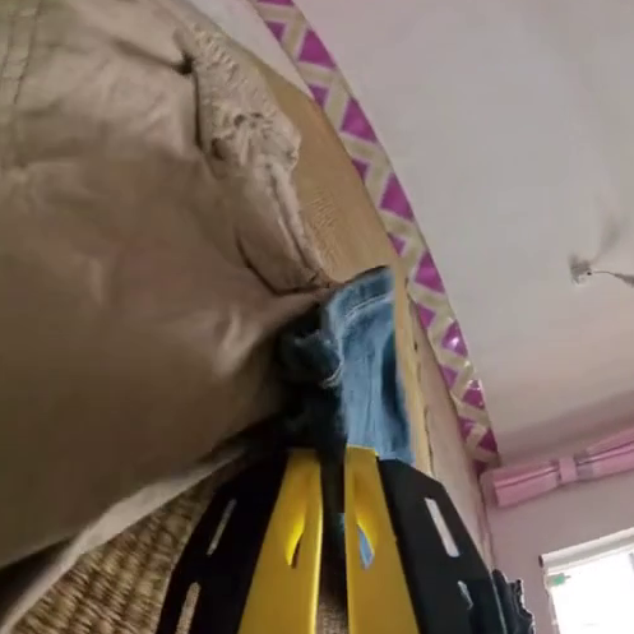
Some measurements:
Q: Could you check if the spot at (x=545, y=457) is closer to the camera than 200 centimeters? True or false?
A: false
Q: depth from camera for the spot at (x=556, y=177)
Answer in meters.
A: 1.876 meters
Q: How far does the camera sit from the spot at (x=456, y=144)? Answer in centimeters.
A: 194.0 centimeters
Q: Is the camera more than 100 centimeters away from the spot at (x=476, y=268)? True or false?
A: true
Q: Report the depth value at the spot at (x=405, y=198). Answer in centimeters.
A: 210.5 centimeters
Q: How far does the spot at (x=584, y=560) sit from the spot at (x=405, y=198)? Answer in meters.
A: 2.748 meters
